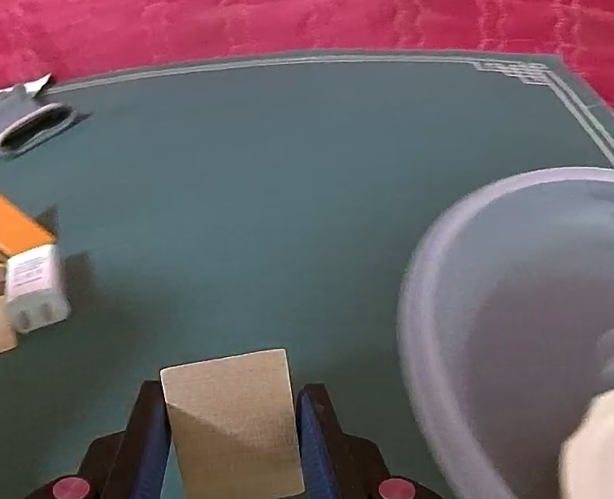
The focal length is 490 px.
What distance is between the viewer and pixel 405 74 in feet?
1.468

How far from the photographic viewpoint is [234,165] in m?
0.331

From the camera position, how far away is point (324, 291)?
0.750 feet

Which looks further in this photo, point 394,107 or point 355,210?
point 394,107

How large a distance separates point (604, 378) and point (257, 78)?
40.3 cm

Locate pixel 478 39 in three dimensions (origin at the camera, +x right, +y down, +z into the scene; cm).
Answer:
(20.7, -24.2, 51.4)

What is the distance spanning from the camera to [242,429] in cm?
11.0

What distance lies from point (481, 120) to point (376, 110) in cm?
8.5

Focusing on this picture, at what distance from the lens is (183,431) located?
107 mm

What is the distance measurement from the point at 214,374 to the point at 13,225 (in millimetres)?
221

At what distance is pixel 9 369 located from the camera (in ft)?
0.648

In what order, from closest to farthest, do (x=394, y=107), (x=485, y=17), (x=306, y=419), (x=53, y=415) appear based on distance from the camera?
(x=306, y=419) < (x=53, y=415) < (x=394, y=107) < (x=485, y=17)

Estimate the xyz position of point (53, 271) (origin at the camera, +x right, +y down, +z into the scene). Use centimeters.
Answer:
(-12.5, 1.1, 22.2)

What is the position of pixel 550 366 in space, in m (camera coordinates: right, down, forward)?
(0.102, 0.046, 0.183)

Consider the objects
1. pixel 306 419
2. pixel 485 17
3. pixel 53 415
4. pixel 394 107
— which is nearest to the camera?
pixel 306 419

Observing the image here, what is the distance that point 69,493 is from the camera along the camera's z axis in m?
0.067

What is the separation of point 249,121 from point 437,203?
178 millimetres

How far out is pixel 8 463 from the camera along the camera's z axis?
15.8cm

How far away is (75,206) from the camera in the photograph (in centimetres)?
30.9

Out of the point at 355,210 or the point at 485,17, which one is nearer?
the point at 355,210

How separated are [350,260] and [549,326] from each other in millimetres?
102

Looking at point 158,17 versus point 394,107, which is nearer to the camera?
point 394,107

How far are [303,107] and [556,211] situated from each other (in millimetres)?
234
